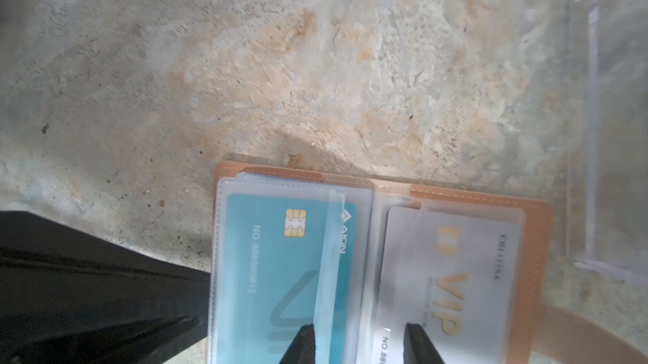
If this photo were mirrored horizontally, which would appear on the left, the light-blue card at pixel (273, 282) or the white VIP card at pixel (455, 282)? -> the white VIP card
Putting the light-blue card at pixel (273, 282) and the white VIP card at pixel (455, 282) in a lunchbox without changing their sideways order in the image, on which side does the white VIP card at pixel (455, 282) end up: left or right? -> right
